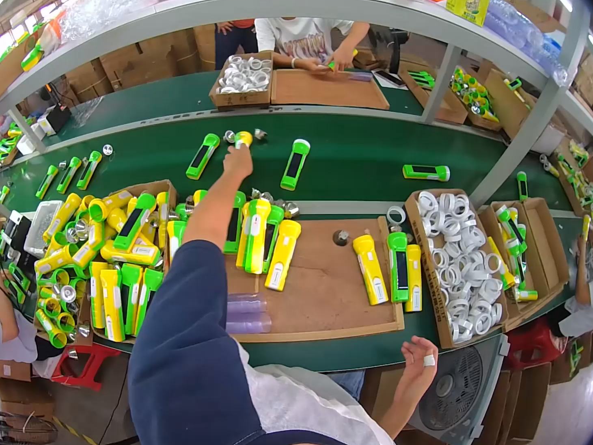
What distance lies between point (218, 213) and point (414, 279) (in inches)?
18.43

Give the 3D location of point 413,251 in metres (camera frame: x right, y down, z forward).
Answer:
(0.296, 0.072, 0.578)

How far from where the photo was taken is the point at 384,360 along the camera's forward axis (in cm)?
48.2

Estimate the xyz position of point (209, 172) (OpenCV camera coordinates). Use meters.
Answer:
(-0.285, -0.167, 0.781)

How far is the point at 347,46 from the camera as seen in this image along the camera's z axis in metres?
0.901

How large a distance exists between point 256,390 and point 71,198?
754 mm

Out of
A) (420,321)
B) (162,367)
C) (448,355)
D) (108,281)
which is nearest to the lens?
(162,367)

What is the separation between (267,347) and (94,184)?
2.843 feet

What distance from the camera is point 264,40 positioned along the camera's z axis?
1.064m

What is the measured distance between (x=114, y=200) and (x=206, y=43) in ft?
6.960

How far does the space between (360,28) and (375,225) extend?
3.102ft

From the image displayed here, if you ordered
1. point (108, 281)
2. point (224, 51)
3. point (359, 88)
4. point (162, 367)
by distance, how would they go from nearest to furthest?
point (162, 367) → point (108, 281) → point (359, 88) → point (224, 51)

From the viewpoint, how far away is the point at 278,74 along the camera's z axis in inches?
40.22

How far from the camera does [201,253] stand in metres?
0.301

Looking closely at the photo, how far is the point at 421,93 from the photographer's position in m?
0.974

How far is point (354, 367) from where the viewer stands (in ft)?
1.537

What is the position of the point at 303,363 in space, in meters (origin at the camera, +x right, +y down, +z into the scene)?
(0.020, 0.289, 0.459)

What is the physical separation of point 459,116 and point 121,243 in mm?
1340

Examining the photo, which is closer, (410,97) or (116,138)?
(116,138)

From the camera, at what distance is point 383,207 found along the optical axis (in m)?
0.686

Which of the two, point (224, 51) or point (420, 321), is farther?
point (224, 51)

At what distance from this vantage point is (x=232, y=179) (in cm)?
53.6
